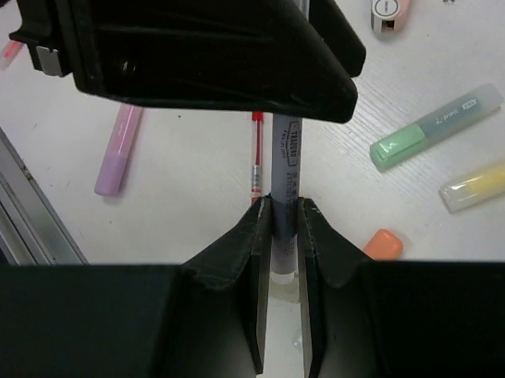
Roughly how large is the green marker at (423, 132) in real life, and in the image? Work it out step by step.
Actual span ≈ 12.0 cm
Opposite edges: (373, 160), (499, 92)
Apparent span = sqrt((499 - 373)^2 + (160 - 92)^2) = 143 px
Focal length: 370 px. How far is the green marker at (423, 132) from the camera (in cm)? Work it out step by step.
Depth = focal length * actual span / apparent span = 370 * 12.0 / 143 = 31.0 cm
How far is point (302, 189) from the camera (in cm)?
33.1
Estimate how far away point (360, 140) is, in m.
0.331
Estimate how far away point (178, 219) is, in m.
0.349
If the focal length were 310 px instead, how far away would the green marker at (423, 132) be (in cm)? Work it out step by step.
Depth = focal length * actual span / apparent span = 310 * 12.0 / 143 = 26.0 cm
